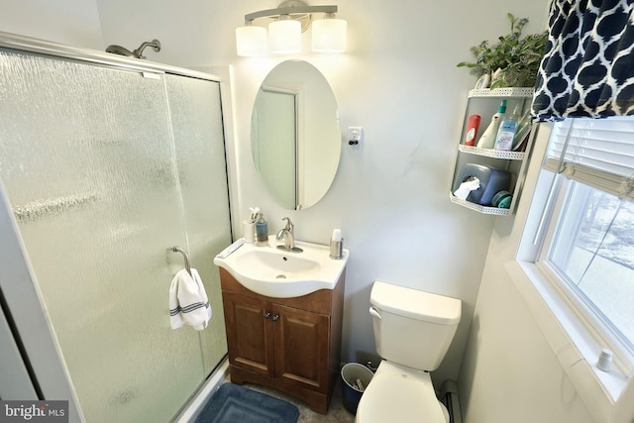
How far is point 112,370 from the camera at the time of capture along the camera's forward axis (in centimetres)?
118

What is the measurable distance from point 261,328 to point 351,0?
169cm

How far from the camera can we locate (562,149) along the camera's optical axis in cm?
89

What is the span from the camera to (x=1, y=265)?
0.58m

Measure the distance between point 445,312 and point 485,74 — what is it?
106 cm

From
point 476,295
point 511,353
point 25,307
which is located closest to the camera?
point 25,307

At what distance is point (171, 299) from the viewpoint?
51.0 inches

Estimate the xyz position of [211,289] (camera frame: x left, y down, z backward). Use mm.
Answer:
(667, 495, -1760)

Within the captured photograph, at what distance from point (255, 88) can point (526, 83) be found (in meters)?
1.24

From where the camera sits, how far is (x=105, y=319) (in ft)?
3.72

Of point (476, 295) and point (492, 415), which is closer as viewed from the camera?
point (492, 415)

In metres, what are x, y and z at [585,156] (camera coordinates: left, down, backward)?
(-0.76, -0.16, -0.79)

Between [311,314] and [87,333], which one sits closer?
[87,333]

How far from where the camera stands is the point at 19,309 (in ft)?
2.00

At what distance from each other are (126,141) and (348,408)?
1.79m

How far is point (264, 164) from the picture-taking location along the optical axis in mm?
1650

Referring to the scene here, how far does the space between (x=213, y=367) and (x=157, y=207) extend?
1.17 metres

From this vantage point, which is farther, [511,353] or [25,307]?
[511,353]

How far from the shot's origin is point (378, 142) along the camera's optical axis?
1.39 m

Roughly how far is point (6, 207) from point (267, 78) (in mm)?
1217

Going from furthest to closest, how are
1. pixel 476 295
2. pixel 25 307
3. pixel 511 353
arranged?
1. pixel 476 295
2. pixel 511 353
3. pixel 25 307

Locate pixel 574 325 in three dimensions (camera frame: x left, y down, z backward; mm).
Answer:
(-688, 305, -746)

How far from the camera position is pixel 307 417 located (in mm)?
1592
